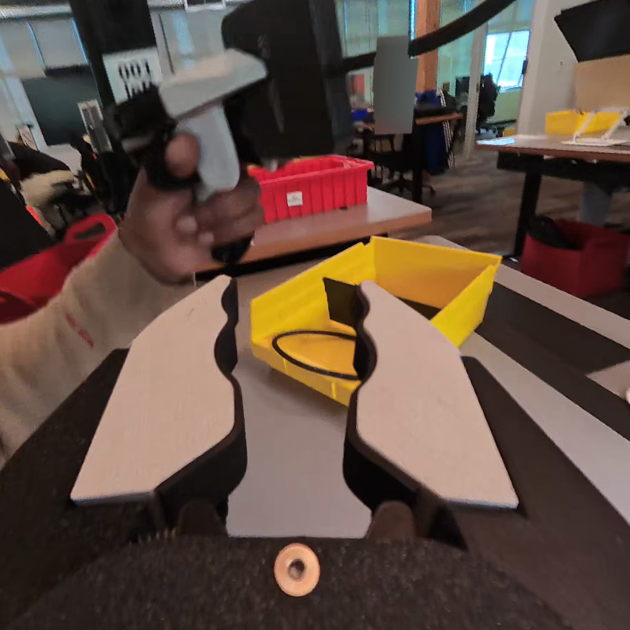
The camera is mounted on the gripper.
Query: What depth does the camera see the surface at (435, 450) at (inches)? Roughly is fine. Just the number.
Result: 3
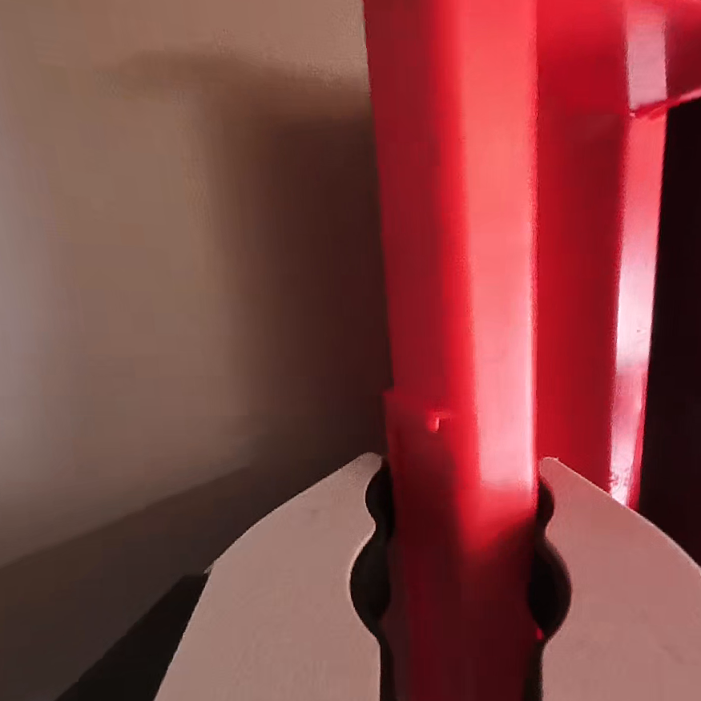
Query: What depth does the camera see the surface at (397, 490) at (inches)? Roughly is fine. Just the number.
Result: 5
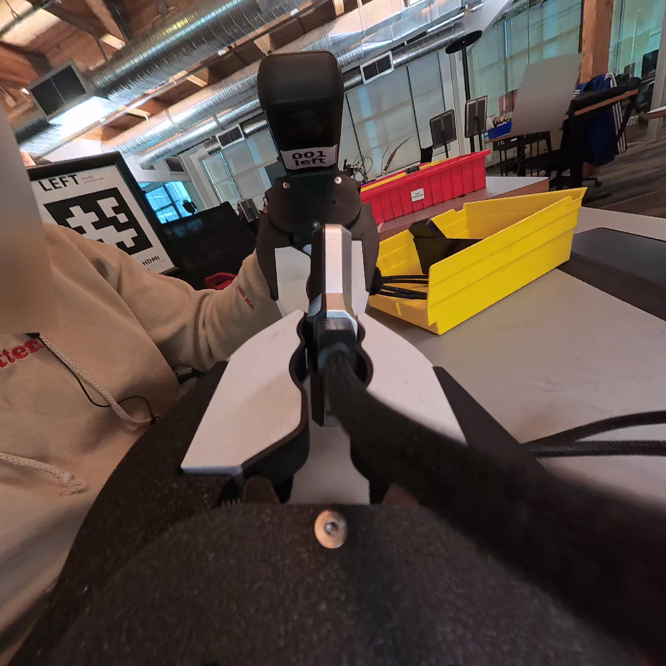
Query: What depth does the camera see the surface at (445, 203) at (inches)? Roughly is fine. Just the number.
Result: 34
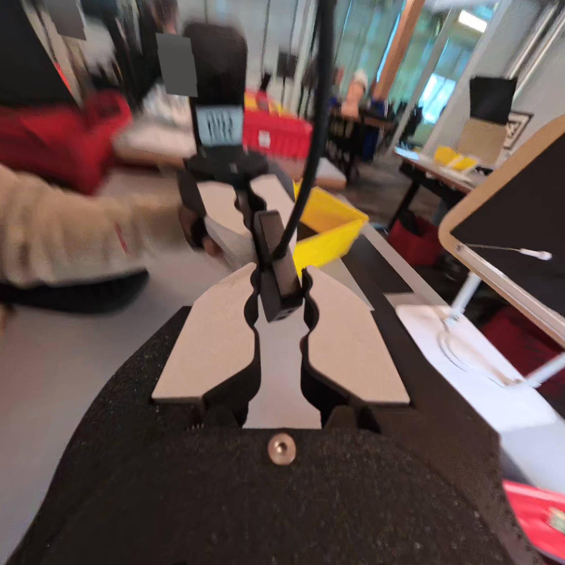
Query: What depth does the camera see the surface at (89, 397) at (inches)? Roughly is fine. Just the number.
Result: 10
